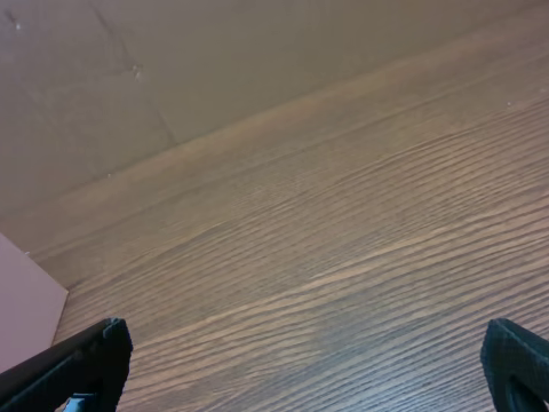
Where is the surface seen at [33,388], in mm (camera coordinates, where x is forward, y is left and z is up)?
(68, 42, -32)

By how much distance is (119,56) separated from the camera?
53.6 cm

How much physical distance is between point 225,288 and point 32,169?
0.450 m

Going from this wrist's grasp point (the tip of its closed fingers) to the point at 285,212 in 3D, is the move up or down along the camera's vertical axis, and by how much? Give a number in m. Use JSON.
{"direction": "up", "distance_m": 0.028}

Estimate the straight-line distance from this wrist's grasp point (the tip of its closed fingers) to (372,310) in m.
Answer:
0.190

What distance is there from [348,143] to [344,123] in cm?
5.5

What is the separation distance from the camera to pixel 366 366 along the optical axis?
0.785ft

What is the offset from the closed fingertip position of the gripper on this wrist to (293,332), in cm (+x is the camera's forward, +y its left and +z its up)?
(18.4, -0.8, -6.1)

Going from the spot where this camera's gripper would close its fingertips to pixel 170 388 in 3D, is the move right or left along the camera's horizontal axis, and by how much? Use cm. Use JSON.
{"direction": "left", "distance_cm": 8.3}

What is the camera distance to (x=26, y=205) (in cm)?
64.0

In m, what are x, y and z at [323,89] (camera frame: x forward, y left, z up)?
(0.603, -0.081, 0.190)

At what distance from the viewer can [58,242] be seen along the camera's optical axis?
0.512 meters

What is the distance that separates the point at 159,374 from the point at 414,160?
1.015 ft

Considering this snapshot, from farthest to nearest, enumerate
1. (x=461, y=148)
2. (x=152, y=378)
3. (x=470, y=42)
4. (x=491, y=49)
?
(x=470, y=42) → (x=491, y=49) → (x=461, y=148) → (x=152, y=378)

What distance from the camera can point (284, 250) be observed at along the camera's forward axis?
349 millimetres

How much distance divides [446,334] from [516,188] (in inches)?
6.13

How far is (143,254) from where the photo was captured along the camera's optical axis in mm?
424

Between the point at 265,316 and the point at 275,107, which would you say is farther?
the point at 275,107

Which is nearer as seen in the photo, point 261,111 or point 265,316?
point 265,316

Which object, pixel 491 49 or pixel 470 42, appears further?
pixel 470 42

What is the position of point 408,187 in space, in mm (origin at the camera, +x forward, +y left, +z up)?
(355, -132, 19)

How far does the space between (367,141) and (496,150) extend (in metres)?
0.143

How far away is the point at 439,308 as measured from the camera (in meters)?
0.251

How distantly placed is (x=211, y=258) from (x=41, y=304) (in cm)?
16.4

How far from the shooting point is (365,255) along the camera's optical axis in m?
0.310

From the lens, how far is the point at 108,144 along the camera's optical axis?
0.605m

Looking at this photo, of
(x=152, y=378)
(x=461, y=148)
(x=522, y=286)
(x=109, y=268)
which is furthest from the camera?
(x=109, y=268)
